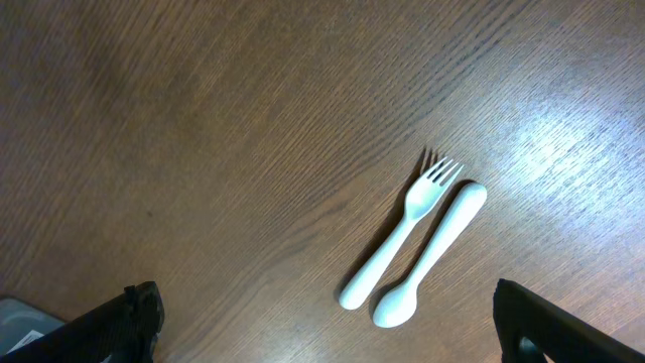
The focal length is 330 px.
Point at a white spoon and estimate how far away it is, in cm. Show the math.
Pixel: (433, 251)
Edges: (382, 327), (484, 186)
Size in the image = sqrt((484 - 382)^2 + (327 - 186)^2) = 174 px
Actual size: about 15.5 cm
Depth = focal length * actual size / size in the image = 330 * 15.5 / 174 = 29.4 cm
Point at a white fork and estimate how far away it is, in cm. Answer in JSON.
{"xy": [404, 232], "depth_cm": 26.3}
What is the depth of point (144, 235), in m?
0.28
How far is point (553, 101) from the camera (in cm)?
23.5
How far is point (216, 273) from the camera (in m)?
0.29
